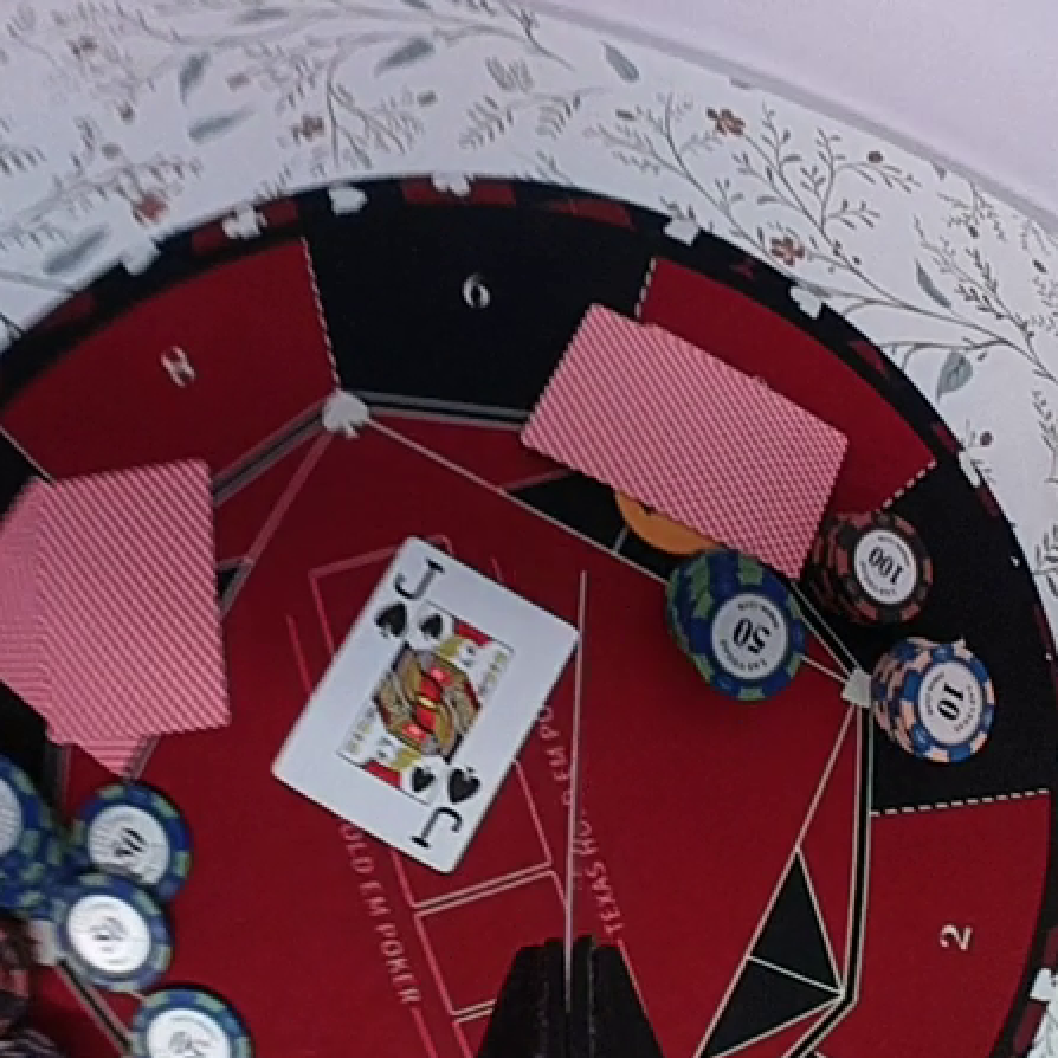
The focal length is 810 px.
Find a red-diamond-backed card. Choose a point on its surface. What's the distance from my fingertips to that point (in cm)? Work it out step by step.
Where the fingertips would meet: at (569, 976), depth ≈ 9.3 cm
Red-diamond-backed card: at (640, 413), depth ≈ 27.6 cm
Ahead = object depth - fingertip depth = 27.6 - 9.3 = 18.3 cm
Right of the fingertips ≈ 2.7 cm
Down from the fingertips ≈ -10.4 cm
Distance = sqrt(ahead^2 + right^2 + down^2) = sqrt(18.3^2 + 2.7^2 + (-10.4)^2) = 21.2 cm
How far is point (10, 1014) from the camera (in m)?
0.181
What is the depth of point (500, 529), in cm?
26.2
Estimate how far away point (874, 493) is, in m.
0.290
